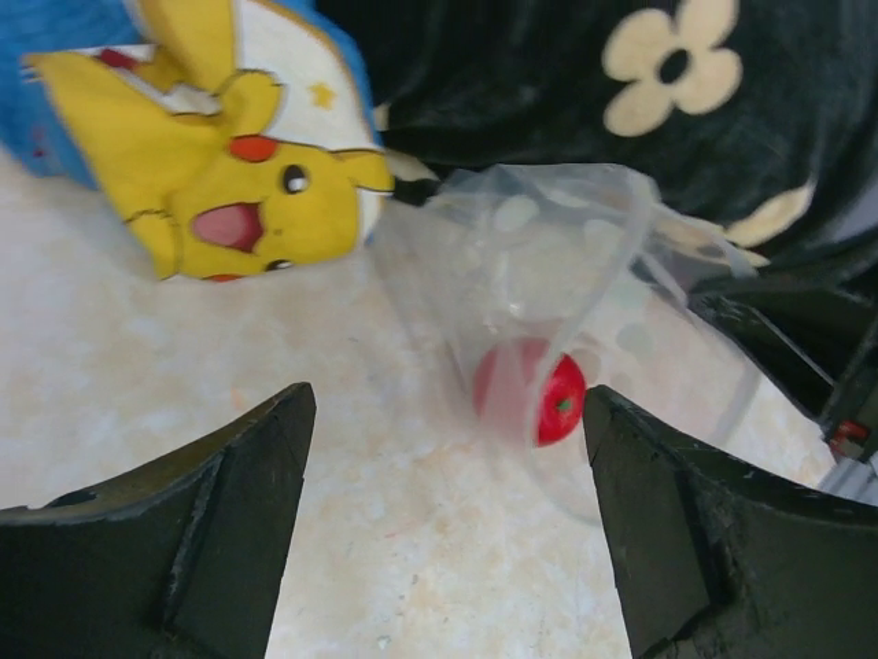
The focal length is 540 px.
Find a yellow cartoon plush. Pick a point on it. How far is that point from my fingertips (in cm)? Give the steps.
Where the fingertips would meet: pixel (449, 399), depth ~ 14.9 cm
Yellow cartoon plush: pixel (239, 161), depth ~ 29.1 cm
Forward = object depth - fingertip depth = 29.1 - 14.9 = 14.2 cm
Right of the fingertips ~ -11.4 cm
Down from the fingertips ~ -11.1 cm
Straight-line distance = sqrt(forward**2 + right**2 + down**2) = sqrt(14.2**2 + (-11.4)**2 + (-11.1)**2) = 21.3 cm
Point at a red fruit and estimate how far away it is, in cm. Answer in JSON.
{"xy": [508, 383], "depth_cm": 36.9}
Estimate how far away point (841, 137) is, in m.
0.433
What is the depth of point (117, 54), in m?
0.284
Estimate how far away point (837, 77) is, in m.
0.405
